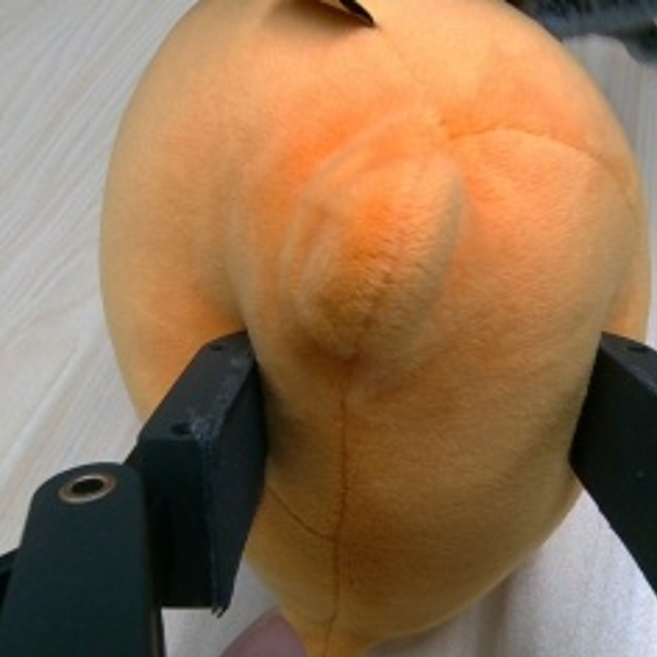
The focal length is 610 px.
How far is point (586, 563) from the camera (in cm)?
14.4
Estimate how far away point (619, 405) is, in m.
0.083
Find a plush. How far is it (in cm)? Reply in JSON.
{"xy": [374, 193], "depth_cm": 7.1}
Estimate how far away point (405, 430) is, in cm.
8.0
